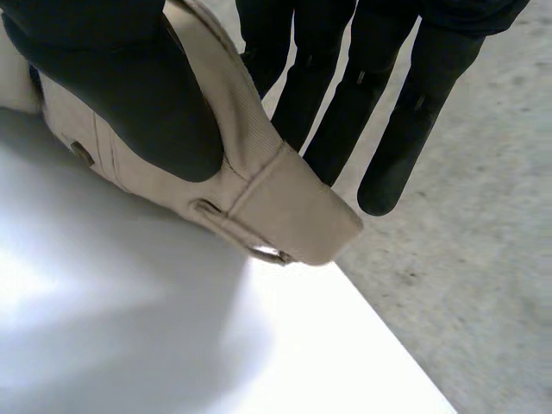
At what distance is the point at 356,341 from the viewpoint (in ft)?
1.23

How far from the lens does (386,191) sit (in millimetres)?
125

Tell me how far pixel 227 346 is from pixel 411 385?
28.2cm

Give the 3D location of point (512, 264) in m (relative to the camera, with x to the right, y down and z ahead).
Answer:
(0.302, 0.076, 0.424)

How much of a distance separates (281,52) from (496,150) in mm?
421

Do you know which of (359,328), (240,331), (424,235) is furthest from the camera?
(424,235)

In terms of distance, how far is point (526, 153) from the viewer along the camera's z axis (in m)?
0.43

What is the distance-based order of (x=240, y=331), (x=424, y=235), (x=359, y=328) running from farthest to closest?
(x=424, y=235) > (x=359, y=328) > (x=240, y=331)

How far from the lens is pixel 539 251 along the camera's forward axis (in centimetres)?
41.2

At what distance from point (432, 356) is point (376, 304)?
96mm

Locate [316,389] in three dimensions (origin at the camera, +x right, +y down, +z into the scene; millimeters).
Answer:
(33, 143, 260)

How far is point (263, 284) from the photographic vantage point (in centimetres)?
31.3

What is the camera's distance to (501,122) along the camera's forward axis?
0.44 meters

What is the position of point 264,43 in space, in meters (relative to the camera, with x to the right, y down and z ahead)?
(-0.003, -0.063, 0.133)

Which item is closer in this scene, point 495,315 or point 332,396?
point 332,396

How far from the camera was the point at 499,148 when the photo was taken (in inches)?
17.41

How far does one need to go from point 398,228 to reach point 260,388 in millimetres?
345

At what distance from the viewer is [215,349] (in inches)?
8.56

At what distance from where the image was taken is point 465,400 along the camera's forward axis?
43.4cm

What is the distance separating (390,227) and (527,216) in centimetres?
16.7

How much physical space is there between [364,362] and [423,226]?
0.22 metres

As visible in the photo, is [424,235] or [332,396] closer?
[332,396]
